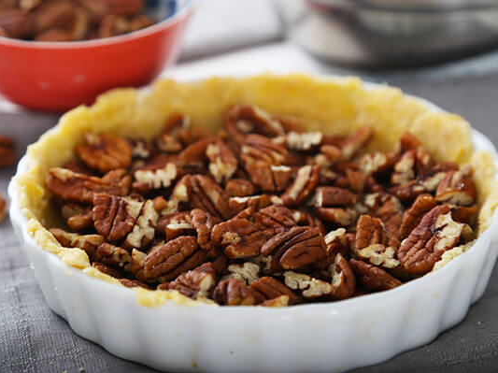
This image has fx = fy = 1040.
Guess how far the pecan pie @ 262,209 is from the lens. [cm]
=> 46.0cm
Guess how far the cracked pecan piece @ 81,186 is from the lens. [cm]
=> 47.7cm
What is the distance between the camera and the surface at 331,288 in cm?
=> 42.6cm
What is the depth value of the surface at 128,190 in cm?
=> 48.8cm
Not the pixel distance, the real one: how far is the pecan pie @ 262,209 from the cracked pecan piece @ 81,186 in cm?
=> 8.4cm
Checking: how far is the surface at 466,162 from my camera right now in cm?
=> 48.8cm
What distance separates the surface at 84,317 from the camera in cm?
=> 43.5cm
